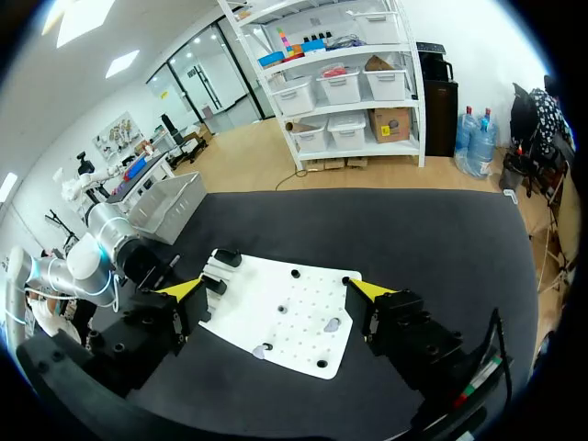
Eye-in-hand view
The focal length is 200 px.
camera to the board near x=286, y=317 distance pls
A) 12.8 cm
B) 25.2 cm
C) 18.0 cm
B)
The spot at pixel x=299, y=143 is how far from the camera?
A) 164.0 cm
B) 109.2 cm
A)
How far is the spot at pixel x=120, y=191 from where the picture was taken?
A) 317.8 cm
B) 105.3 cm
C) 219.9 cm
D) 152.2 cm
D)
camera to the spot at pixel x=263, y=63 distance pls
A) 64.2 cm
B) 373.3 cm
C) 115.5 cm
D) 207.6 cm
C)
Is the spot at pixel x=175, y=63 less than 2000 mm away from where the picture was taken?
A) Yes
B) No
B)
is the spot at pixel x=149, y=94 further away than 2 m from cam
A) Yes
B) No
A)
